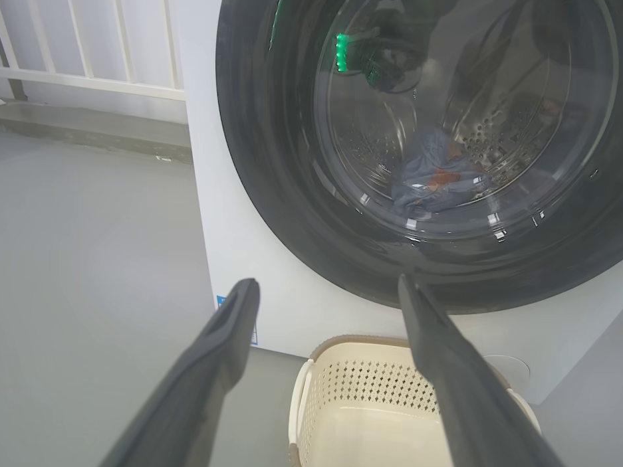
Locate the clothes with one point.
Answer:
[435,178]

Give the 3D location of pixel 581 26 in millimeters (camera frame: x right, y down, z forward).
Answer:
(240, -186, 265)

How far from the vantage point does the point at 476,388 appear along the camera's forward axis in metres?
0.060

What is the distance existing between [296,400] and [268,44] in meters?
0.388

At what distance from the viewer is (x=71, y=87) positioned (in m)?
1.436

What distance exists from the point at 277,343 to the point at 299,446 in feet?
0.760

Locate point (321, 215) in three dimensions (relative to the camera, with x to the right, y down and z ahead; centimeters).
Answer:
(1.5, -2.2, 40.7)

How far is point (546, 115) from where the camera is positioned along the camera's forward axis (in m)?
0.314

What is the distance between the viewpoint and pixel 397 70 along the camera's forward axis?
330 mm

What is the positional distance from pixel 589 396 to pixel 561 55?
0.648 metres

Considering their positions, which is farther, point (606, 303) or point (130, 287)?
point (130, 287)

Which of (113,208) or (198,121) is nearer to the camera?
(198,121)

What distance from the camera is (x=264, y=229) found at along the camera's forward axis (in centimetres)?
46.0

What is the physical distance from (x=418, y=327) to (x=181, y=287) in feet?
2.535

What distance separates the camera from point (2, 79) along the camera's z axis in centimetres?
146.6

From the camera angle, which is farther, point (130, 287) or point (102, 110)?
point (102, 110)

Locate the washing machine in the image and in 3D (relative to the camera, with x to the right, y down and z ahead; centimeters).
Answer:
(233, 248), at (-11.3, 2.2, 49.3)

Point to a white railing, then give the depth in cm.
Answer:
[78,74], 135.7 cm

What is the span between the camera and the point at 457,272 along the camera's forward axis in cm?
39.3

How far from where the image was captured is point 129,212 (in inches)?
40.95
